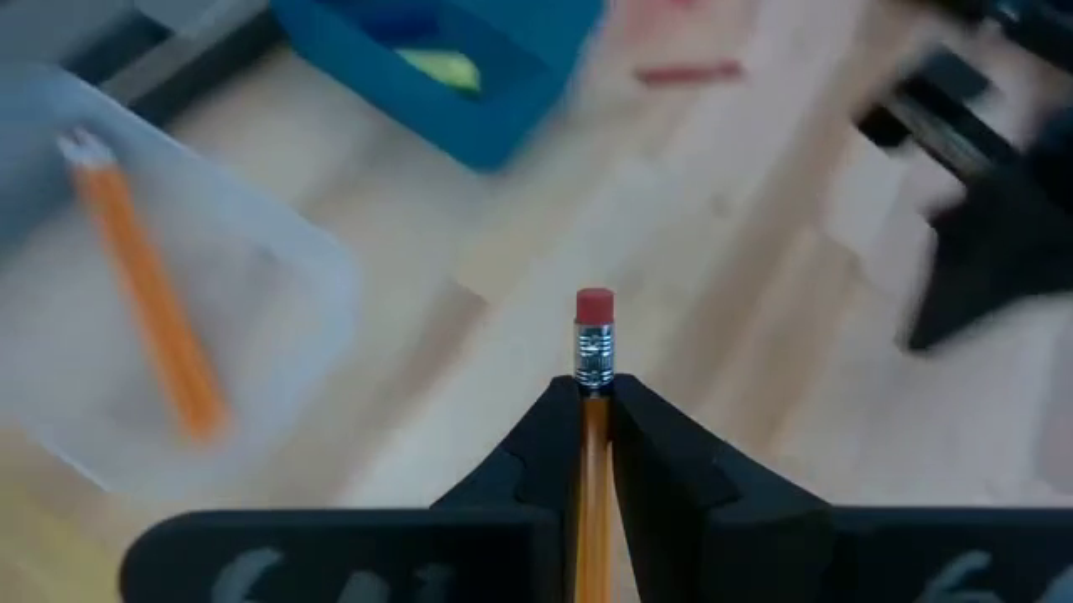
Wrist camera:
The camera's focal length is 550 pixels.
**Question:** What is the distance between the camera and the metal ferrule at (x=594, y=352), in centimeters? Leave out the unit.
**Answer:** 10.5

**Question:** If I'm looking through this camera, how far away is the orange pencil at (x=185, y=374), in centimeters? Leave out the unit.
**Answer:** 26.7

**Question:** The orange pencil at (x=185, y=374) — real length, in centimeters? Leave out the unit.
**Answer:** 17.3

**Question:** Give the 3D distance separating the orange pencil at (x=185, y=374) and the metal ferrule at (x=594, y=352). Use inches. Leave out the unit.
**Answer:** 9.8

